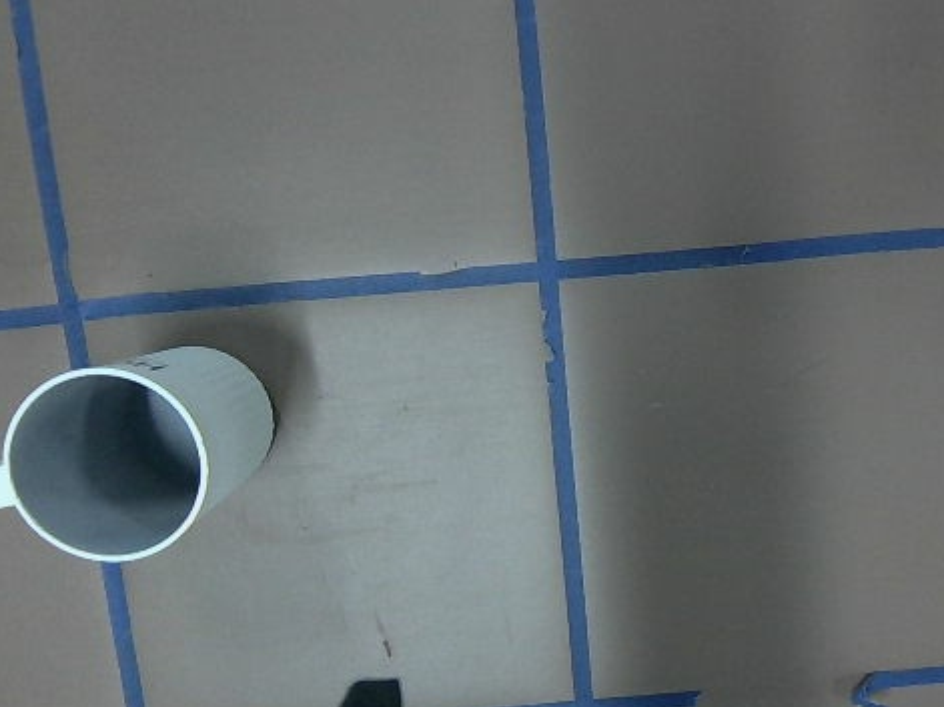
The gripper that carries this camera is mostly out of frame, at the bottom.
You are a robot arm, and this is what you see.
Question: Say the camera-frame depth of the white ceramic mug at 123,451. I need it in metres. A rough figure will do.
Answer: 0.46

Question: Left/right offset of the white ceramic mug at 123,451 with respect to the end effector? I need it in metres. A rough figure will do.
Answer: 0.25 left

